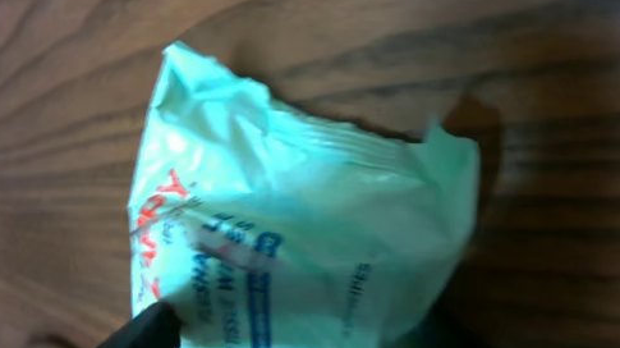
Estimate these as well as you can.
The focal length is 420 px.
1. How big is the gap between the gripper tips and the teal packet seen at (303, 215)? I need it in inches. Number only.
1.2
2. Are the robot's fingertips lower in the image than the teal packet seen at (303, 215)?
yes
